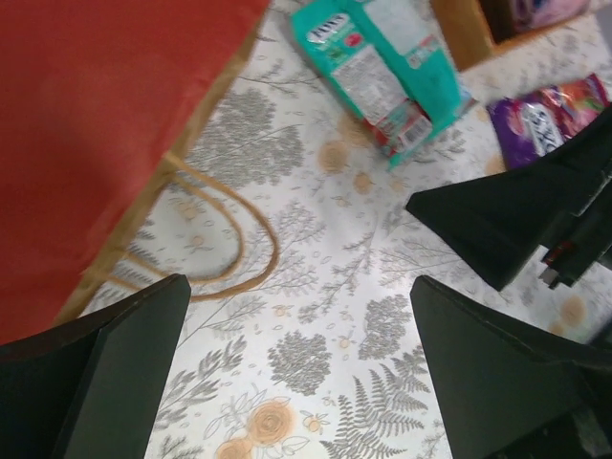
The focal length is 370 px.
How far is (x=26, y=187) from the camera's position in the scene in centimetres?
17.1

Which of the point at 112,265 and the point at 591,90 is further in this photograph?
the point at 591,90

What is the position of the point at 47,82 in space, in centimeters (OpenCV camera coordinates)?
(-12.3, -7.2, 17.3)

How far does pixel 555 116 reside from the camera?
1.400 feet

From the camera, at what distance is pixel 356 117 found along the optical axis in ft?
1.188

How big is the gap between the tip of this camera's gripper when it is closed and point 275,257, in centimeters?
18.9

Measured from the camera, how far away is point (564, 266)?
19.7 centimetres

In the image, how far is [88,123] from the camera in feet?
0.588

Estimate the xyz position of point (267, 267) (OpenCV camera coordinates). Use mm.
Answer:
(-37, 29, 334)

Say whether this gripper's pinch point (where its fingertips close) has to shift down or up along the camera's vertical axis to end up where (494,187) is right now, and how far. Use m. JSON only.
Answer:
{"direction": "up", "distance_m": 0.044}

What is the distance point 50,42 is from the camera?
17.3 cm

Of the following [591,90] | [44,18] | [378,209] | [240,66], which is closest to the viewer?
[44,18]

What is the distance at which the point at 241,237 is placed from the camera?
32.6 centimetres

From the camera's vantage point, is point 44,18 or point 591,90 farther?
point 591,90

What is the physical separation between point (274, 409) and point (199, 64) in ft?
0.940

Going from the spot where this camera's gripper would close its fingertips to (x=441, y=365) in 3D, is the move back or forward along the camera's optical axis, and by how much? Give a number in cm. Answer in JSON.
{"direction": "back", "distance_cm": 2.9}

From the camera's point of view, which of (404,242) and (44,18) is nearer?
(44,18)

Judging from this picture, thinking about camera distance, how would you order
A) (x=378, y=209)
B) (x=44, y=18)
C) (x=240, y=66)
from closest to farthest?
(x=44, y=18) < (x=240, y=66) < (x=378, y=209)

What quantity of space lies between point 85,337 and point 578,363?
9.9cm

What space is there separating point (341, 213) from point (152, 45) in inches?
8.50

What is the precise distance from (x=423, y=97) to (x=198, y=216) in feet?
0.781

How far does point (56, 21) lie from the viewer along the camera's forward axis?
0.573 feet

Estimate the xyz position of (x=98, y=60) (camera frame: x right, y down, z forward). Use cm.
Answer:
(-10.3, -8.6, 18.0)

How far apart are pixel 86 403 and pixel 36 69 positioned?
0.165 metres

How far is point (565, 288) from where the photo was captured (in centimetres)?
45.3

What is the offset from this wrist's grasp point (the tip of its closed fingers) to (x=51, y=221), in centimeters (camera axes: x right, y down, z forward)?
(-11.9, -2.5, 2.7)

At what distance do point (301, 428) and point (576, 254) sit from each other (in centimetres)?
27.1
